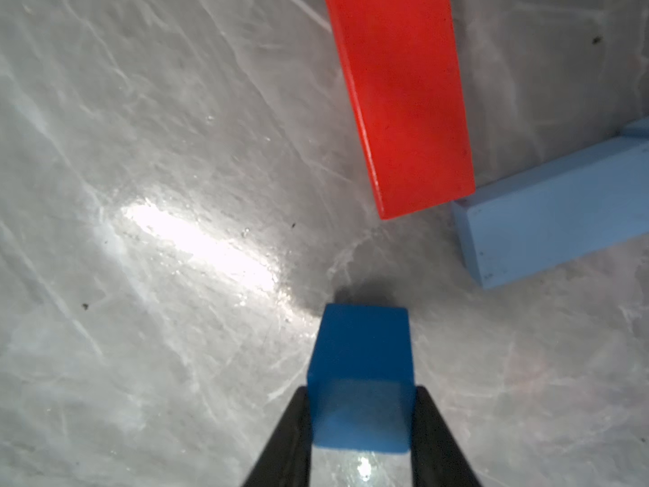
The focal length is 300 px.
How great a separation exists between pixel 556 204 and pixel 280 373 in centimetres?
11.5

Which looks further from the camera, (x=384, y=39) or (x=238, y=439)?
(x=238, y=439)

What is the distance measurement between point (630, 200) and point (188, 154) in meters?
0.140

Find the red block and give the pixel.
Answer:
(401, 90)

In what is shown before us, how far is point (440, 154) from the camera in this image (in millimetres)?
83

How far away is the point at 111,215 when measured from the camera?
10.4cm

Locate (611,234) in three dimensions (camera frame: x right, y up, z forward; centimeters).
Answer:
(9.4, 0.3, 9.2)

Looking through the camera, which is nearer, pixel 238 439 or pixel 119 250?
pixel 119 250

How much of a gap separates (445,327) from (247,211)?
0.286ft

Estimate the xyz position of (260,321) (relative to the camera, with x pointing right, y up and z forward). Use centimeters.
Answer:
(-2.4, -2.8, 11.9)

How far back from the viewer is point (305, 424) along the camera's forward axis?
0.282ft

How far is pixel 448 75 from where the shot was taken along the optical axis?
0.076 metres

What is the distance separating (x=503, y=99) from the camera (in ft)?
0.302

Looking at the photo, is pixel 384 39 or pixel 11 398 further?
pixel 11 398

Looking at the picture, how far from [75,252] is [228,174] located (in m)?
0.059

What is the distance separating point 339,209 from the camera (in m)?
0.104

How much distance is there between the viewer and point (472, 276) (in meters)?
0.105

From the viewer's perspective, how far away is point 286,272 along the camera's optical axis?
112 mm
